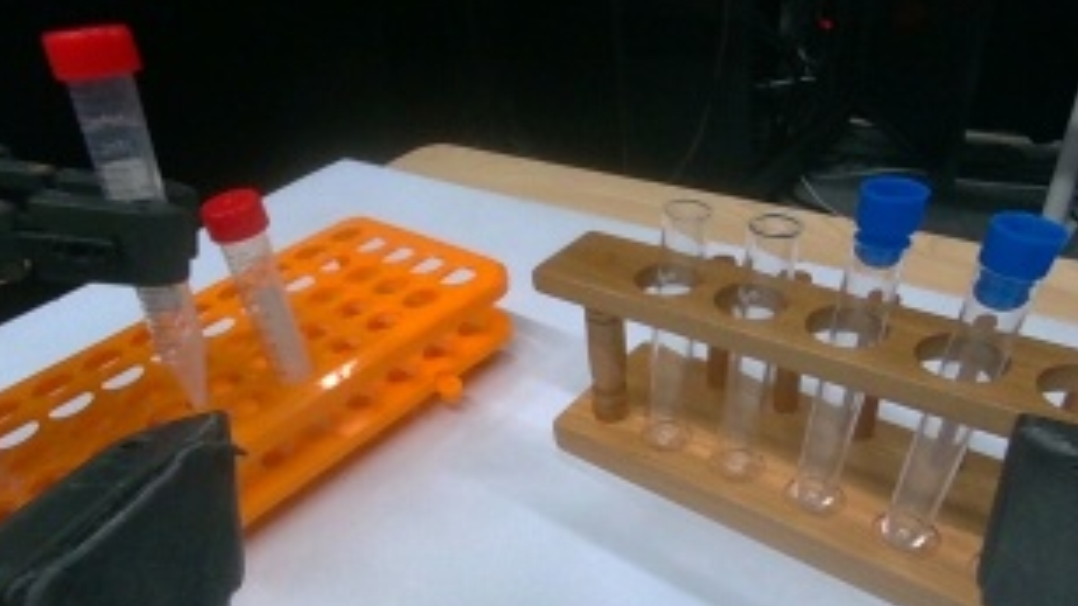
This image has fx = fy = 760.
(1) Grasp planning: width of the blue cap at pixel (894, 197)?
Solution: 1.4 centimetres
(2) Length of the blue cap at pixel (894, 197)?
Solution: 2.1 centimetres
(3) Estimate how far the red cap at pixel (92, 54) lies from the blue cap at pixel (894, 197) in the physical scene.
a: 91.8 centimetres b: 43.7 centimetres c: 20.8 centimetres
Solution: c
